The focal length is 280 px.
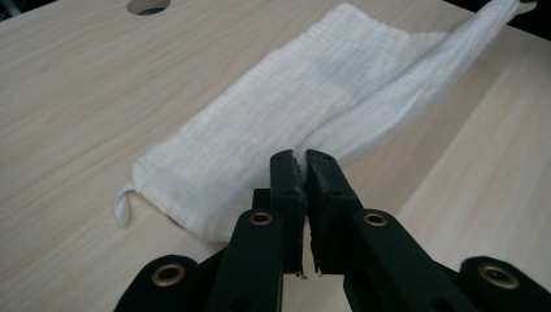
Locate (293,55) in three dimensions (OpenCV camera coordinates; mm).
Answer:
(17, -100, 279)

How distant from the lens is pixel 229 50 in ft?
0.93

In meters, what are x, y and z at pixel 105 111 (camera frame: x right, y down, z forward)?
(-0.143, -0.038, 0.237)

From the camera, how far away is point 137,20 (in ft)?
1.02

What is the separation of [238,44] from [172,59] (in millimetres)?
67

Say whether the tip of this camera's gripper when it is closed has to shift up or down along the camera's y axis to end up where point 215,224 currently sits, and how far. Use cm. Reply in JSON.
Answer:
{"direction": "down", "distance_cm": 3.6}

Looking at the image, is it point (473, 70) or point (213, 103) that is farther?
point (473, 70)

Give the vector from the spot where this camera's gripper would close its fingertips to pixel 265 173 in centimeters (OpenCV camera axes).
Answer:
(-1.7, 0.5, 8.6)

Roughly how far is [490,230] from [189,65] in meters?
0.28

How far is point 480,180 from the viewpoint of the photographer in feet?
0.67

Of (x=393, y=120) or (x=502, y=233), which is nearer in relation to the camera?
(x=393, y=120)

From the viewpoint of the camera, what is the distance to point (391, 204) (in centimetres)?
19.2

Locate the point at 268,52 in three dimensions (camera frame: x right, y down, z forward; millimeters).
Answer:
(-7, -103, 281)

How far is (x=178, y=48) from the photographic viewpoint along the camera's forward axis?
11.19 inches

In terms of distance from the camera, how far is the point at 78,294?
160mm

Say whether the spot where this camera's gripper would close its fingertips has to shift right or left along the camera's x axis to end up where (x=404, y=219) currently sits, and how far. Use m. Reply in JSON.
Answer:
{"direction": "right", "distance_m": 0.076}

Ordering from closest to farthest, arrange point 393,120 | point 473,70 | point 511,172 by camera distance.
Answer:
1. point 393,120
2. point 511,172
3. point 473,70

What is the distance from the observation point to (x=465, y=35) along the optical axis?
19.8 cm

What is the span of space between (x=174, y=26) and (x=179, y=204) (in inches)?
8.37

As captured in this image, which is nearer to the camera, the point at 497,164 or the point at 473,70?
the point at 497,164

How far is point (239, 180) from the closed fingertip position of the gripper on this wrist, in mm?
95

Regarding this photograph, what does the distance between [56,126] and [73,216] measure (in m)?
0.09

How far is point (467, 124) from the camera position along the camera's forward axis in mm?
231

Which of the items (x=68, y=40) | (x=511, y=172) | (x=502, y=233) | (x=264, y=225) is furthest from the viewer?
(x=68, y=40)

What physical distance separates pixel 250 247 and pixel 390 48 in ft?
0.94

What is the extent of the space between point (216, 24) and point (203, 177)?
0.19 metres

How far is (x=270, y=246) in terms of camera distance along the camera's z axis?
62mm
